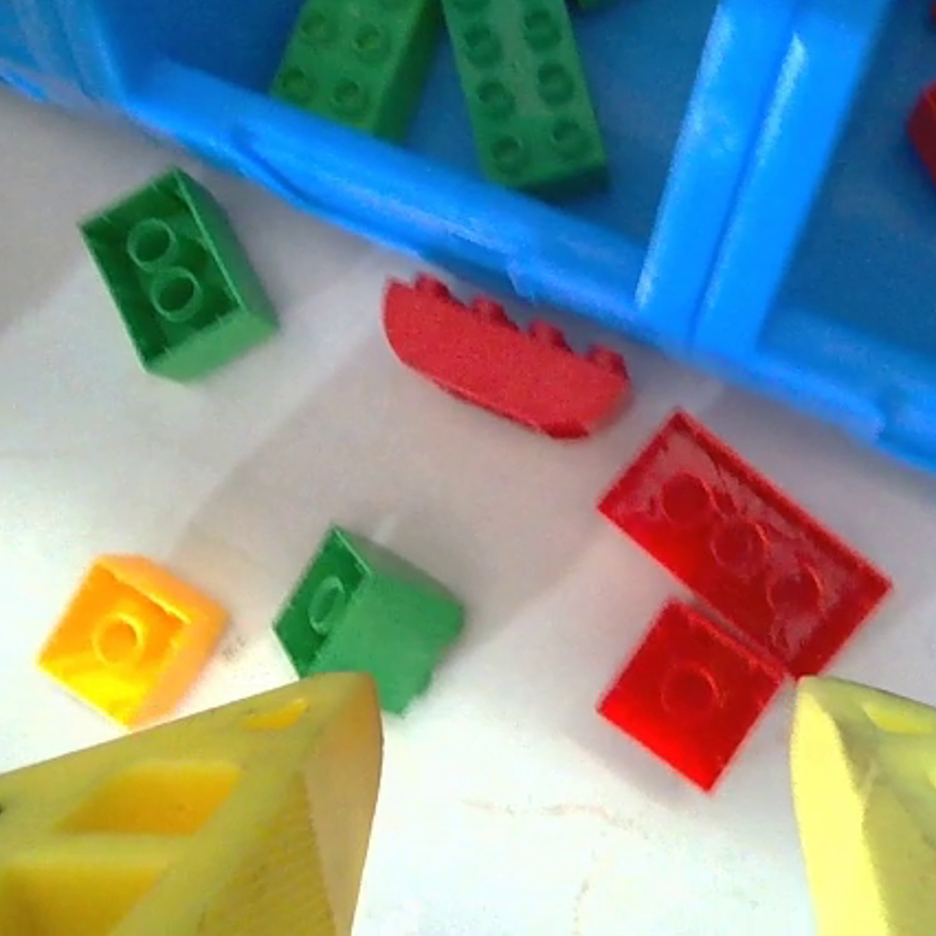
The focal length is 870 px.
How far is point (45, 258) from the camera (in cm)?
25.7
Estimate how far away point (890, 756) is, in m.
0.072
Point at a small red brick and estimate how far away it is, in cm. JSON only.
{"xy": [691, 693], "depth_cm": 19.7}
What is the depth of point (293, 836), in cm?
6.8
